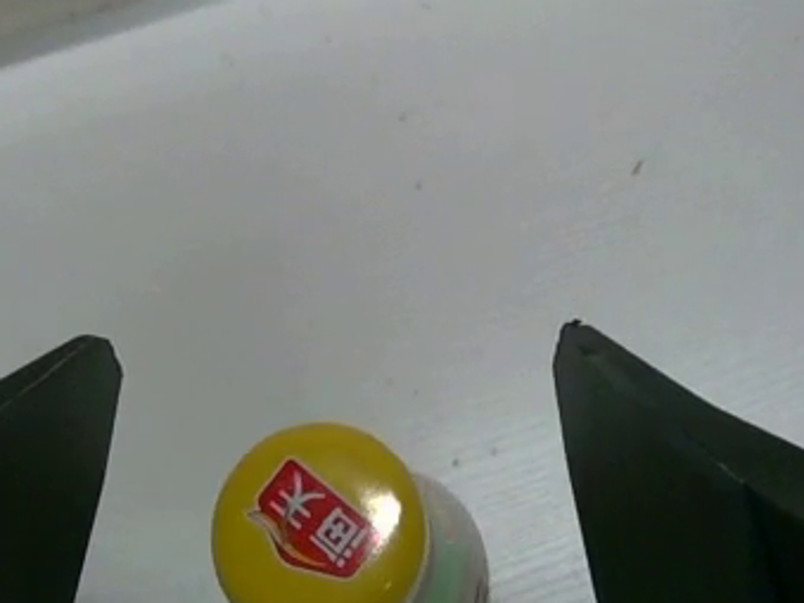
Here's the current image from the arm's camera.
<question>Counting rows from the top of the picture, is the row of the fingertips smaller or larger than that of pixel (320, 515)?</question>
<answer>smaller</answer>
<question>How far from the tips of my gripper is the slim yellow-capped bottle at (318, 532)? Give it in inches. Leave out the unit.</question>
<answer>1.1</answer>
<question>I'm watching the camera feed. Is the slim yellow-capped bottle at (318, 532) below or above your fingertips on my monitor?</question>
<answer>below</answer>
